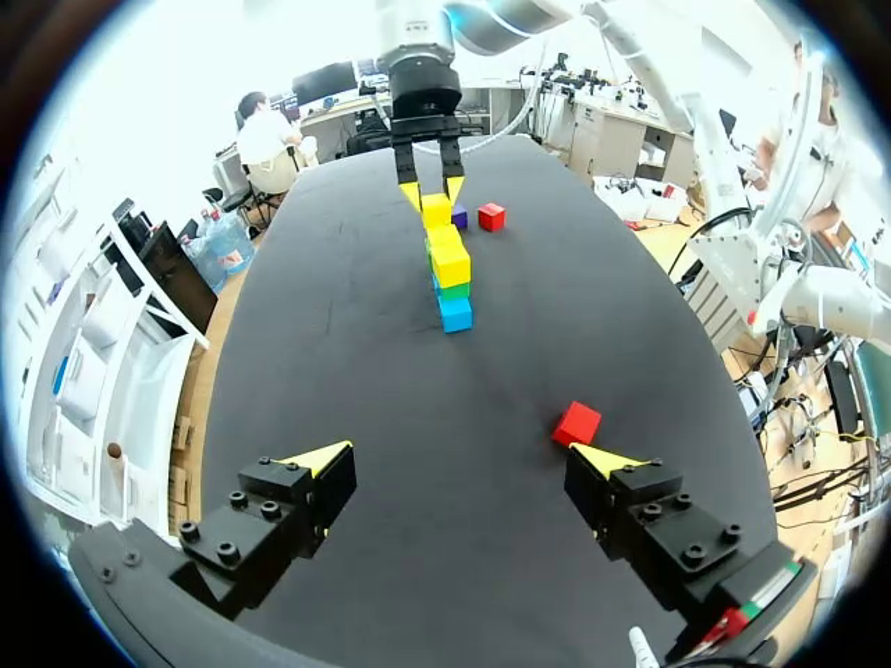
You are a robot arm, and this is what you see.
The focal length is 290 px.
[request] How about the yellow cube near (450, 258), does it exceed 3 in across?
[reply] No.
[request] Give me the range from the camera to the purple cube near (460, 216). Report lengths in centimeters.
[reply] 41.2 cm.
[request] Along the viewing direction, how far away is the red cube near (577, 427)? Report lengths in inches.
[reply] 8.9 in.
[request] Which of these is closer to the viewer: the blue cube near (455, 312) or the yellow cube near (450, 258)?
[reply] The yellow cube.
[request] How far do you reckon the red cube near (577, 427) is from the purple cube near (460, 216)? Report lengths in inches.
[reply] 13.2 in.
